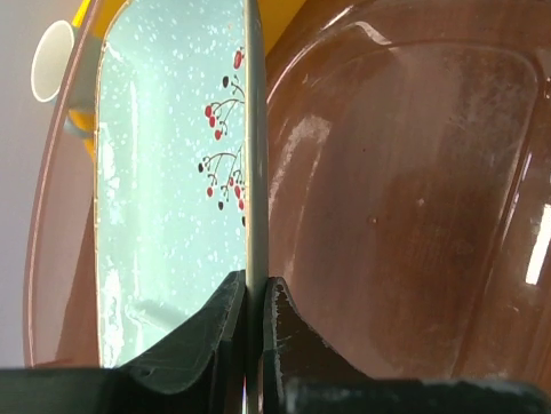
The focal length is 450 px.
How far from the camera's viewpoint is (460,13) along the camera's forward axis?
30.3cm

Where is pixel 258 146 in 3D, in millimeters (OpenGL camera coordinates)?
(-5, 18, -131)

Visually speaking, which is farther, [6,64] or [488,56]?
[6,64]

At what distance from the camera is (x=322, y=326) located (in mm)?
336

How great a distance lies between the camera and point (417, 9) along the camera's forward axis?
0.322m

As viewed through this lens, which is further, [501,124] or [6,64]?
[6,64]

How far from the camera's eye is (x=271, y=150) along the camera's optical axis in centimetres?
39.0

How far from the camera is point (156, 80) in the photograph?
20.9cm

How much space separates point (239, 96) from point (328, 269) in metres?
0.202

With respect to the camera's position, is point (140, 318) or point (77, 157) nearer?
point (140, 318)

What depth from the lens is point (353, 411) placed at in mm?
31

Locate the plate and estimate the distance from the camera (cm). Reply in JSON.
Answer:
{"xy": [172, 164], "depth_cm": 20.8}

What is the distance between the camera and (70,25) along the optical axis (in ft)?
1.413

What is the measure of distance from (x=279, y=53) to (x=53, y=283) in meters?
0.419

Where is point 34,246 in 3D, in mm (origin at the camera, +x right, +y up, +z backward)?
(-164, -27, -303)

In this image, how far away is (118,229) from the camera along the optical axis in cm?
23.0

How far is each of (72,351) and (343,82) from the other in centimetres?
45.7

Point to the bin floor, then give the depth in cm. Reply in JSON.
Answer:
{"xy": [424, 219], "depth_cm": 30.0}

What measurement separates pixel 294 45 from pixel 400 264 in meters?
0.210
